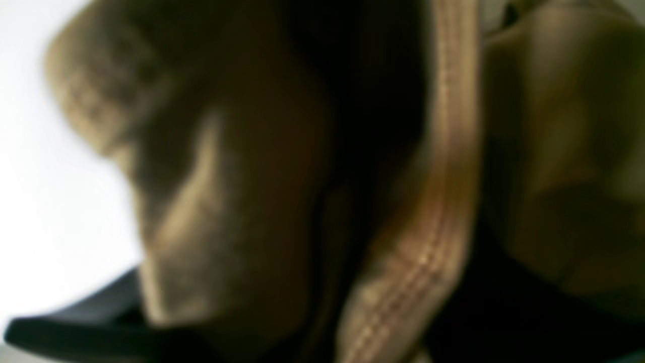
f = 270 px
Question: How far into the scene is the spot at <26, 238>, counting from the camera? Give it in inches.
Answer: 8.0 inches.

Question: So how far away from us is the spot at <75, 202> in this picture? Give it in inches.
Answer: 7.6 inches.

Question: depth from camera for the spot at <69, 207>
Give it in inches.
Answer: 7.6 inches.

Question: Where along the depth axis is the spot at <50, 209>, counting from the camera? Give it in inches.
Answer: 7.8 inches.

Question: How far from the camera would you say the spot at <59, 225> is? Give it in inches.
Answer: 7.8 inches.

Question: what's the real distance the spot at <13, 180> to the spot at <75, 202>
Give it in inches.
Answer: 2.3 inches.

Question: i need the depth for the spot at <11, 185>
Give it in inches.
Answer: 7.9 inches.

